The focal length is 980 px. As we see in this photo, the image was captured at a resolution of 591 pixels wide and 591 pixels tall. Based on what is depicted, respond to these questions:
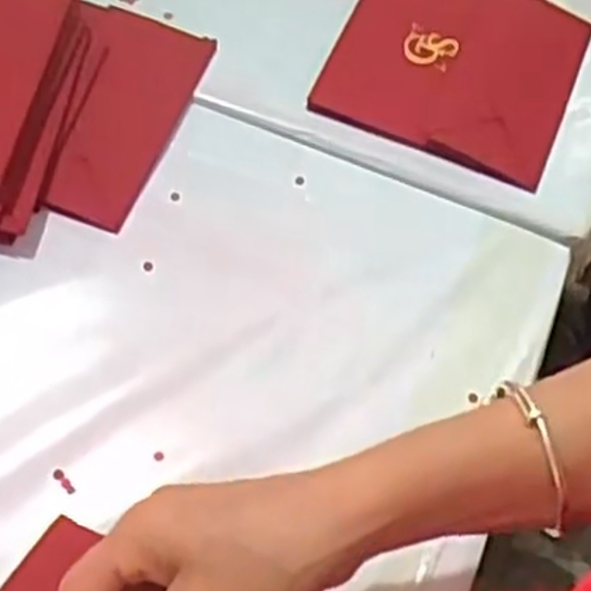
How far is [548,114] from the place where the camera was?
0.58 metres

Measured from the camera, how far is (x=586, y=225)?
1.819ft

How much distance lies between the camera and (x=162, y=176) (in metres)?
0.55

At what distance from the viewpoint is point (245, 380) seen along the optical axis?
0.49m

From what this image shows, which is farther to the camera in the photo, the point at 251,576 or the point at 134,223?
the point at 134,223

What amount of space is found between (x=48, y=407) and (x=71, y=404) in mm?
11

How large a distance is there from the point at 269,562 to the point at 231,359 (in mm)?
168

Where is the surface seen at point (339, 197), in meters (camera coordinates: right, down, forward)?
(0.025, -0.056, 0.556)

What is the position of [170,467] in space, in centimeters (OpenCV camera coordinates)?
(-6.0, 8.3, 47.3)

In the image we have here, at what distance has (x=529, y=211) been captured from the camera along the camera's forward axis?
55.4 centimetres

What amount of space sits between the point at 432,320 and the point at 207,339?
120mm

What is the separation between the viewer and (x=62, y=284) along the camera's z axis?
51.0 cm

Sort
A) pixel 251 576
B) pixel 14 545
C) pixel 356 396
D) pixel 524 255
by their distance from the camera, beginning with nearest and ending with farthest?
pixel 251 576 → pixel 14 545 → pixel 356 396 → pixel 524 255

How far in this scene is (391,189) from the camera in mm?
562

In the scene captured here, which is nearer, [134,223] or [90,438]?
[90,438]

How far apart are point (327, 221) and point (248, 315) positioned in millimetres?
76

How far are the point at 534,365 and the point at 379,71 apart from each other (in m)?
0.20

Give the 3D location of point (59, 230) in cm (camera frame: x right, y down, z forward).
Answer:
(-12.8, -3.5, 52.4)

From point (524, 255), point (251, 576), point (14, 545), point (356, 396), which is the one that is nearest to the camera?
point (251, 576)

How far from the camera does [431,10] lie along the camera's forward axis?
0.61 m

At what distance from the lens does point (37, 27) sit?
535 mm

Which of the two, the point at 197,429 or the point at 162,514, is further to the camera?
the point at 197,429

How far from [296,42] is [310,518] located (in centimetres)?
33.9
